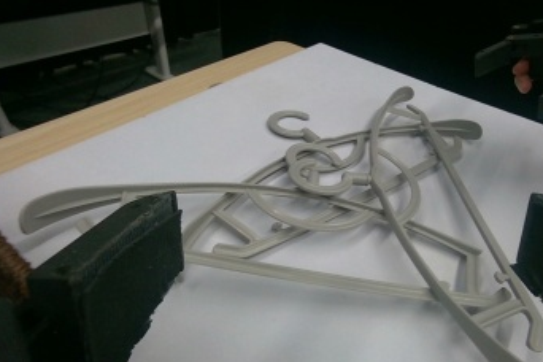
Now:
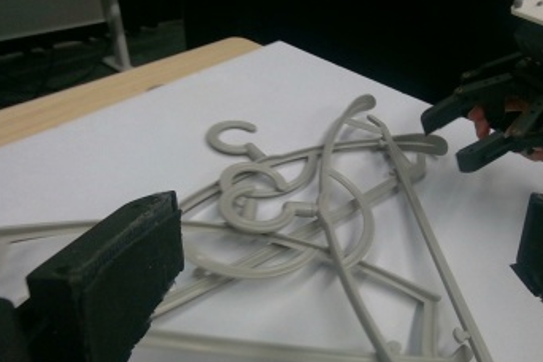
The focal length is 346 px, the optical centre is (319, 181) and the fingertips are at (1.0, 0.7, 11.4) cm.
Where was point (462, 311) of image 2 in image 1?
[501, 259]
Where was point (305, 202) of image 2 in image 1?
[360, 173]
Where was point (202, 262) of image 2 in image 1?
[281, 217]
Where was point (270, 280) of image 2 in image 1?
[337, 233]
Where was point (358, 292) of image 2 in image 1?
[411, 242]
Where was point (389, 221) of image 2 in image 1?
[432, 192]
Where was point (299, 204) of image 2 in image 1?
[355, 174]
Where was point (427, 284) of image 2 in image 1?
[470, 241]
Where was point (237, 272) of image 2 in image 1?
[311, 225]
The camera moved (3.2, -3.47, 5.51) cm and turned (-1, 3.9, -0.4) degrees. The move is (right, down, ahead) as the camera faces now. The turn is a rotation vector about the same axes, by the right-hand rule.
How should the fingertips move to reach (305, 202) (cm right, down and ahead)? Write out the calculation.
In image 1: (360, 173)
Lens distortion: small
With the camera's turn undone = (360, 173) rotated by (1, -3.9, 0.4) degrees = (336, 167)
Shift in y = 167 - 202 = -35 px
Pixels from centre = 167 - 181 = -14 px
Depth = (focal length × move down - pixels from centre × move ahead) / shift = (346 × (-3.47) - (-14) × 5.51) / (-35) = (-1200.62 - (-77.14)) / (-35) = -1123.48 / (-35) = 32.1 cm
Right of the camera = (x - centre x) × depth / focal length = (305 - 319) × 32.1 / 346 = -1.3 cm
Down from the camera = (y - centre y) × depth / focal length = (202 - 181) × 32.1 / 346 = 1.9 cm
From the fingertips = (right, down, depth) - fingertips = (-1.3, 1.9, 32.1) - (1.0, 0.7, 11.4) = (-2.3, 1.2, 20.7) cm
Is that point where the fingertips would close? no
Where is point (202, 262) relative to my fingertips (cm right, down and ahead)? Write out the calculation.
In image 1: (281, 217)
Lens distortion: small
With the camera's turn undone = (281, 217) rotated by (1, -3.9, 0.4) degrees = (257, 211)
Shift in x = 257 - 202 = 55 px
Pixels from centre = 257 - 319 = -62 px
Depth = (focal length × move right - pixels from centre × move ahead) / shift = (346 × 3.2 - (-62) × 5.51) / 55 = (1107.2 - (-341.62)) / 55 = 1448.82 / 55 = 26.3 cm
Right of the camera = (x - centre x) × depth / focal length = (202 - 319) × 26.3 / 346 = -8.9 cm
Down from the camera = (y - centre y) × depth / focal length = (262 - 181) × 26.3 / 346 = 6.2 cm
From the fingertips = (right, down, depth) - fingertips = (-8.9, 6.2, 26.3) - (1.0, 0.7, 11.4) = (-9.9, 5.5, 14.9) cm
Is that point where the fingertips would close? no
